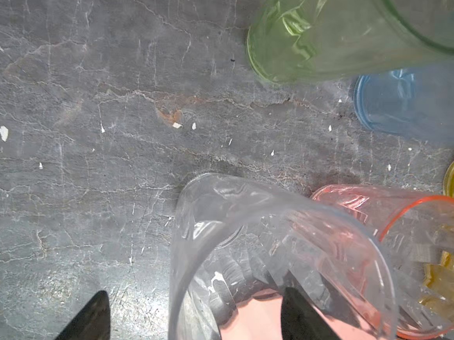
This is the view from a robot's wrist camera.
**does the tall green tumbler seen at (375, 2) fall within 0.2 m of gripper tips
Write 1 for yes and 0 for no.**
1

